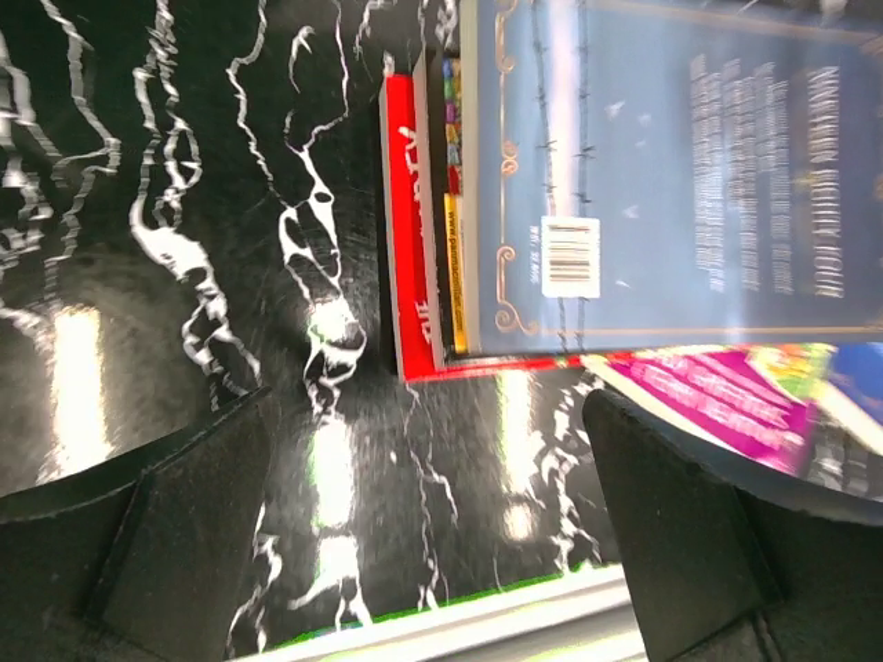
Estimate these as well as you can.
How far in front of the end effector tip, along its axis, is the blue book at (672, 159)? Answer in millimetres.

117

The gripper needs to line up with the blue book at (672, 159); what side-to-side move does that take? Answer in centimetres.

9.5 to the right

